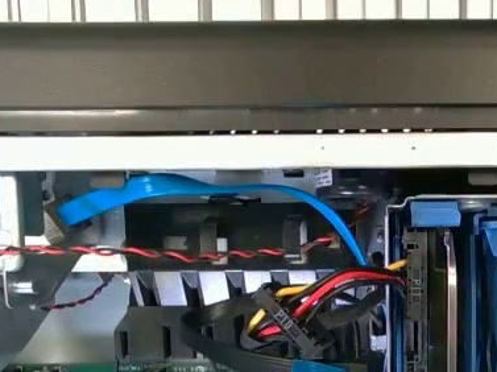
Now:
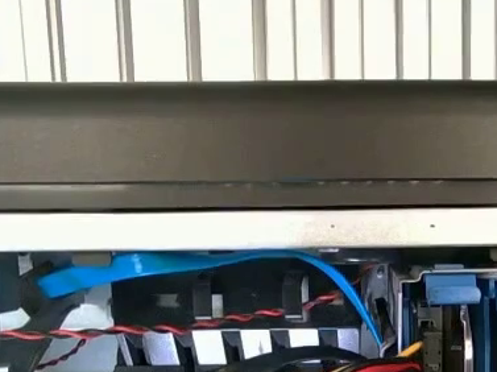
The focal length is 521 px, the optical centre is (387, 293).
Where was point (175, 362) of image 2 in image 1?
[183, 302]
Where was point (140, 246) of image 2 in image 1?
[150, 166]
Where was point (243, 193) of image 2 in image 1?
[243, 117]
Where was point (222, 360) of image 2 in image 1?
[225, 297]
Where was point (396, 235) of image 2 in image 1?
[380, 156]
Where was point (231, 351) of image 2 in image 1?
[234, 290]
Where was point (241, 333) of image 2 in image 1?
[245, 274]
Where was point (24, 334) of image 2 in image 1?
[47, 249]
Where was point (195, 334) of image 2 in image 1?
[202, 275]
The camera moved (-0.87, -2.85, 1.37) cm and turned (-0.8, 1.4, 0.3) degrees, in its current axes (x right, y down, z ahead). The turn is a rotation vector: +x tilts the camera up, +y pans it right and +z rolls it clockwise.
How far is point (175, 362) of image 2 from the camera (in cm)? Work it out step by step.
In image 1: (183, 302)
Lens distortion: small
Without the rotation = (183, 302) rotated by (0.8, -1.4, -0.3) degrees = (168, 296)
Shift in y = 296 − 362 = -66 px
Pixels from centre = 296 − 293 = 3 px
Depth = (focal length × move down − pixels from centre × move ahead) / shift = (521 × (-2.85) − 3 × 1.37) / (-66) = (-1484.85 − 4.11) / (-66) = -1488.96 / (-66) = 22.6 cm
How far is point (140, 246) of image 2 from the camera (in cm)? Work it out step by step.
In image 1: (150, 166)
Lens distortion: small
Without the rotation = (150, 166) rotated by (0.8, -1.4, -0.3) degrees = (133, 158)
Shift in y = 158 − 246 = -88 px
Pixels from centre = 158 − 293 = -135 px
Depth = (focal length × move down − pixels from centre × move ahead) / shift = (521 × (-2.85) − (-135) × 1.37) / (-88) = (-1484.85 − (-184.95)) / (-88) = -1299.9 / (-88) = 14.8 cm
